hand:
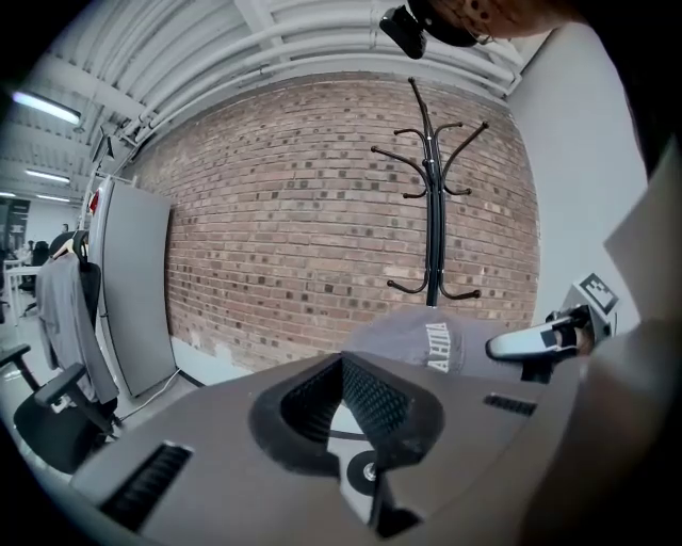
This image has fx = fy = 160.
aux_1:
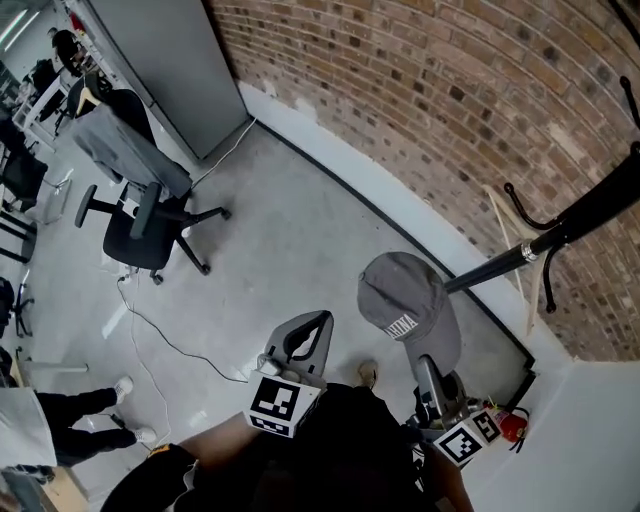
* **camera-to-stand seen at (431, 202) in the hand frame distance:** 44.5 centimetres
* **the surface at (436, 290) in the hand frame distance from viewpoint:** 45.8 centimetres
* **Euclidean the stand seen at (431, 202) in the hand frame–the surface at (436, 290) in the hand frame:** 27.7 centimetres
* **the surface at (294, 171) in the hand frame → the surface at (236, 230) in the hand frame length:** 48.2 centimetres
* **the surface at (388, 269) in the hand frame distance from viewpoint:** 76.9 centimetres
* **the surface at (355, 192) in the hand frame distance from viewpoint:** 77.1 centimetres
